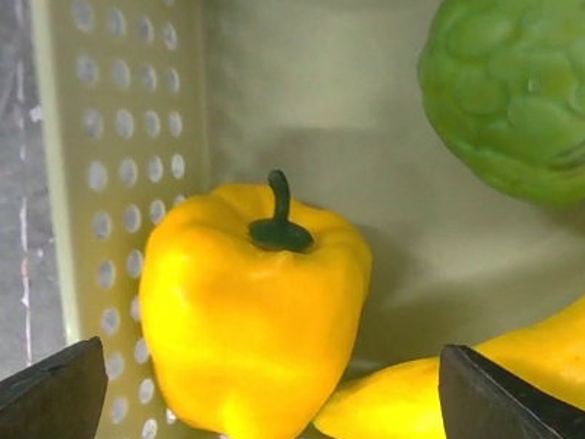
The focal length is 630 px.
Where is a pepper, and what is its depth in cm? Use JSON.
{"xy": [257, 265], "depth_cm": 17.6}
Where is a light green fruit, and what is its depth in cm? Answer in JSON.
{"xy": [555, 55], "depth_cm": 14.2}
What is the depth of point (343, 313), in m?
0.178
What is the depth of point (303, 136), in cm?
23.5
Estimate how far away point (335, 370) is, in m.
0.186
